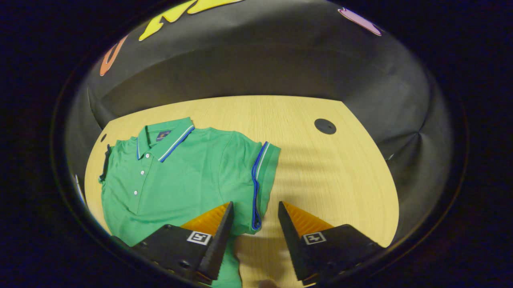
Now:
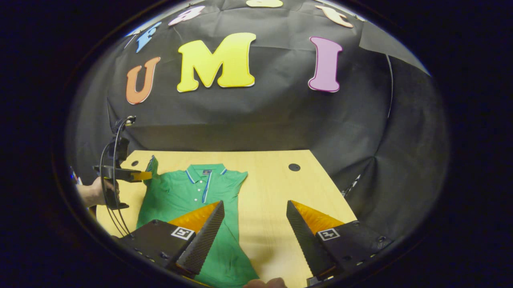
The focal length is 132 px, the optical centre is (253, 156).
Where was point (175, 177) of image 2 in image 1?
[125, 149]
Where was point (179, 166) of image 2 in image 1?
[135, 130]
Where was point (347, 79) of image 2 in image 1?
out of view
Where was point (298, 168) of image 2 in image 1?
[332, 128]
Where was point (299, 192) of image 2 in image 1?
[339, 184]
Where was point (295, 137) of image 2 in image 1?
[324, 75]
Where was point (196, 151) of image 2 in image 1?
[163, 104]
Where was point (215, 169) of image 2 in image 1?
[174, 128]
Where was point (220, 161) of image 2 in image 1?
[190, 114]
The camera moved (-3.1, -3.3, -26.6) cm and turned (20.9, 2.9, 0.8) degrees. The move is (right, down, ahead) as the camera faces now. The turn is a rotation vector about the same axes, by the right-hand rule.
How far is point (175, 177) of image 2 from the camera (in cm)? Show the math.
In image 1: (125, 149)
Lens distortion: too large to triangulate
Estimated depth: about 45.4 cm
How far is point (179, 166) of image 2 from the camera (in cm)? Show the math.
In image 1: (135, 130)
Lens distortion: too large to triangulate
Estimated depth: about 52.2 cm
